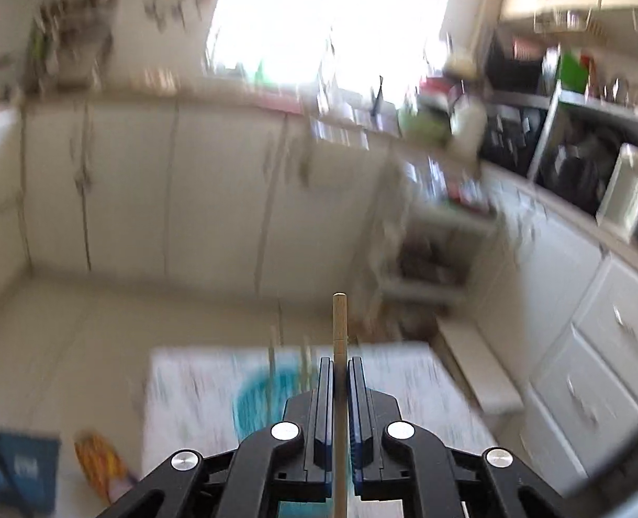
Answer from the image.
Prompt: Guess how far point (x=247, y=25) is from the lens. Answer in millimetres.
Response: 1301 millimetres

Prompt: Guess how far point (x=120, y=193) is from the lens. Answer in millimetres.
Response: 991 millimetres

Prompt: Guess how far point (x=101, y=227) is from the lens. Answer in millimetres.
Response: 1029 millimetres

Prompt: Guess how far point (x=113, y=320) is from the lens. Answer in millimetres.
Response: 1013 millimetres

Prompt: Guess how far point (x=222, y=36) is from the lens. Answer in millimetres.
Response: 1308 millimetres

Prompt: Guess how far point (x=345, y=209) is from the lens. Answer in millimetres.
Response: 1172 millimetres

